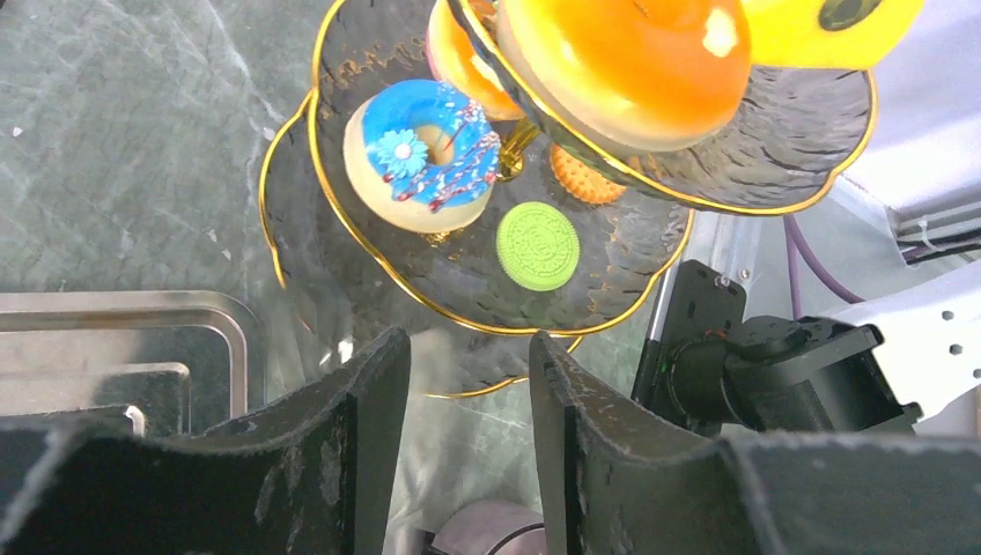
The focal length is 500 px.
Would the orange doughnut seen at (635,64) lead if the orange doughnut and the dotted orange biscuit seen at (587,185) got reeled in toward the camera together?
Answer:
Yes
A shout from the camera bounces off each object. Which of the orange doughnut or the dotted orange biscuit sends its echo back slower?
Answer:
The dotted orange biscuit
